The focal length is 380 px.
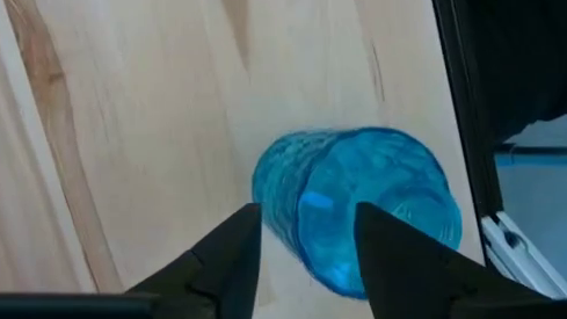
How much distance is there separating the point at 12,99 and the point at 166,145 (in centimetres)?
7.4

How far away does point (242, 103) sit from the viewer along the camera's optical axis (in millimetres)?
203

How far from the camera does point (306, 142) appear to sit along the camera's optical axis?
0.547ft

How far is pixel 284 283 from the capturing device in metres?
0.215

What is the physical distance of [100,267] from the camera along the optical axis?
19.0cm

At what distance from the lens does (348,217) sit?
0.127 m

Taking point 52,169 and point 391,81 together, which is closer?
point 52,169

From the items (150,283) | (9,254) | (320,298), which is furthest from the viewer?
(320,298)

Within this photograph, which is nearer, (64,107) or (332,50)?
(64,107)

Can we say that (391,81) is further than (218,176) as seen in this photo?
Yes

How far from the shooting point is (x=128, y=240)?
19.2 cm

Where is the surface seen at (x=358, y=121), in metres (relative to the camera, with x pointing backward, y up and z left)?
(-0.220, 0.022, -0.044)

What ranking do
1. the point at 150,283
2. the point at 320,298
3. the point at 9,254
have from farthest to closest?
the point at 320,298, the point at 9,254, the point at 150,283

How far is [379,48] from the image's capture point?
22.1 cm

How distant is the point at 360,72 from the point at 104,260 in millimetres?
172

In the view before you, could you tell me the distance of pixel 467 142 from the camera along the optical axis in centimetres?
23.7

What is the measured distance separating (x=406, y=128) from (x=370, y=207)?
0.141 m

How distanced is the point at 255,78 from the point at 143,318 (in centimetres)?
18.0

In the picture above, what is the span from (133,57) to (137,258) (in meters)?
0.103

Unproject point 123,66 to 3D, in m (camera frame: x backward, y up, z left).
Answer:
(-0.187, 0.047, 0.080)

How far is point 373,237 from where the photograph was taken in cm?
9.0

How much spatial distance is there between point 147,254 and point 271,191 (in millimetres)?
79

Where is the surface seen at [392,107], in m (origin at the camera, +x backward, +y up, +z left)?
(-0.225, 0.031, -0.065)
